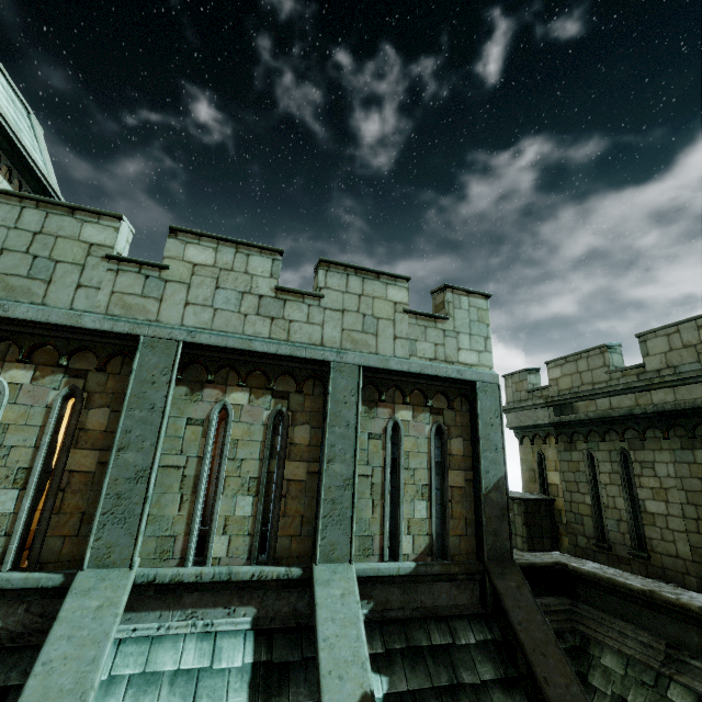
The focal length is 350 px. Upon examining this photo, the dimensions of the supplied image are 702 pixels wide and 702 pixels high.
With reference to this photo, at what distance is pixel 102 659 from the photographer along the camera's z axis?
405 cm

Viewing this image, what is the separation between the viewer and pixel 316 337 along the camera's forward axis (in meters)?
6.68

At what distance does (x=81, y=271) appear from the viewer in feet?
18.9

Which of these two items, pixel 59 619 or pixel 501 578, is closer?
pixel 59 619

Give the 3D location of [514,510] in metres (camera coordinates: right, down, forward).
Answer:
(5.22, 5.08, 11.17)

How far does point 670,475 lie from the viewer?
27.3 feet

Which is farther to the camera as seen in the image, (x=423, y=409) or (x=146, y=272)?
(x=423, y=409)

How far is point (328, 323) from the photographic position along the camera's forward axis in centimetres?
683

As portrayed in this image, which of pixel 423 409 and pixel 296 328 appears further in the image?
pixel 423 409

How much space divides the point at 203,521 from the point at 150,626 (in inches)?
134

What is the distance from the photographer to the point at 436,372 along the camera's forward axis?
721 centimetres

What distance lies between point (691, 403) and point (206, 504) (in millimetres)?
11403

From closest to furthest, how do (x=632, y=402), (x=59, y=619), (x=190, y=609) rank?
(x=59, y=619)
(x=190, y=609)
(x=632, y=402)

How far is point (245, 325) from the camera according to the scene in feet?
20.8

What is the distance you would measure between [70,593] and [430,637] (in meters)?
5.23

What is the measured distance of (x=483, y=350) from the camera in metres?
7.80

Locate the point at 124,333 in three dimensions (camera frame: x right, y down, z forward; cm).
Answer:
(-366, -27, 567)

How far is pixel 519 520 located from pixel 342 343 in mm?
8712

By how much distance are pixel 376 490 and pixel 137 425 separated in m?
4.14

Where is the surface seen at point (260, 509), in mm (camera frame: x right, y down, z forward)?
(-1480, 2593, 5742)

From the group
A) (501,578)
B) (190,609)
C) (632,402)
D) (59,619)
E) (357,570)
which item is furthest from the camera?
(632,402)

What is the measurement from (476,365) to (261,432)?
15.4ft

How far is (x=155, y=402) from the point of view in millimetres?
5531
